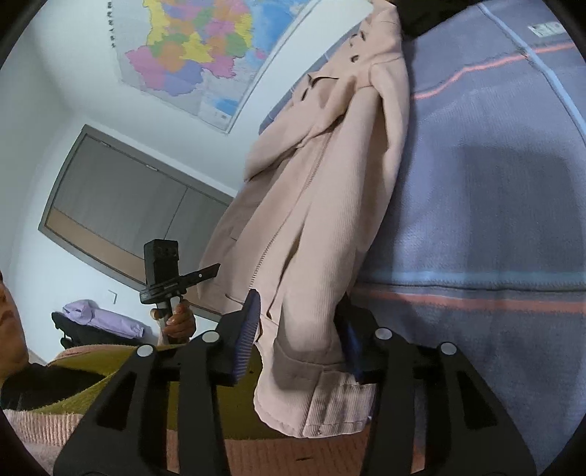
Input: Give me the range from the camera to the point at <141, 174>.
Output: About 52.6 inches from the camera.
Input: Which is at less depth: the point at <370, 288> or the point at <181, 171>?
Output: Pretty sure it's the point at <370, 288>.
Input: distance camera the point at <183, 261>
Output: Roughly 58.1 inches from the viewpoint.
